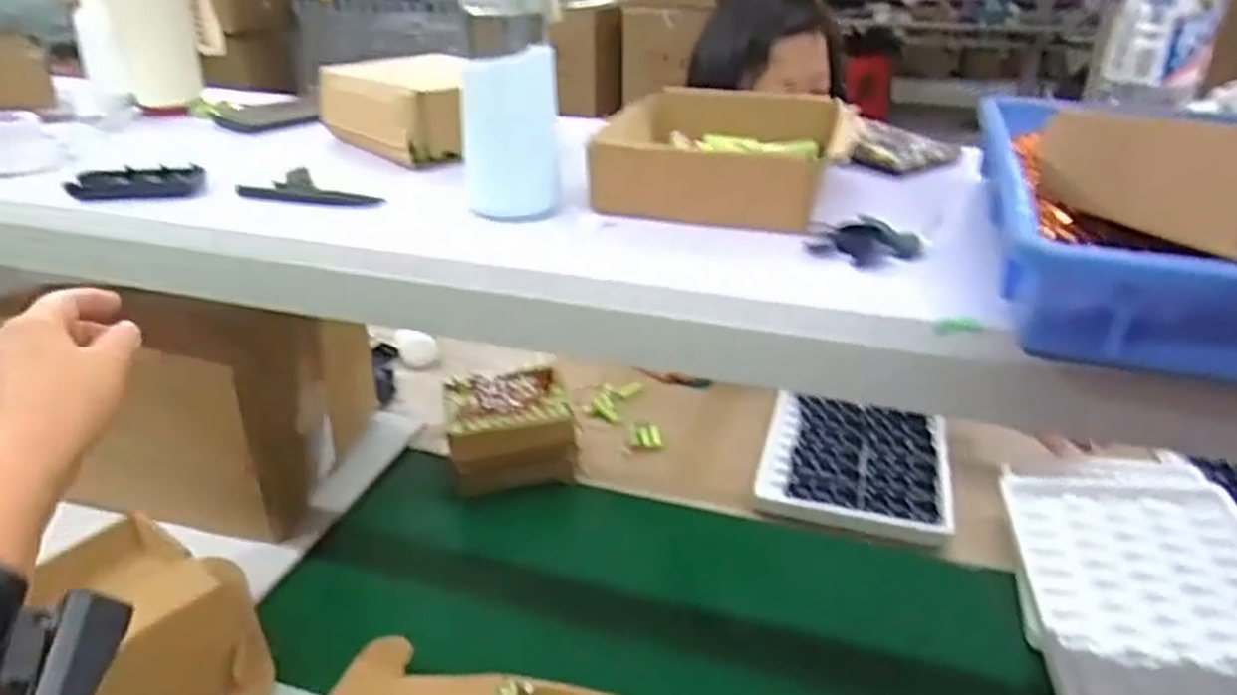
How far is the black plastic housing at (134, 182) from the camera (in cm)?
62.0
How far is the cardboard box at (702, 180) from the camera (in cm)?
61.7
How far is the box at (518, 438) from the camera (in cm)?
108.9
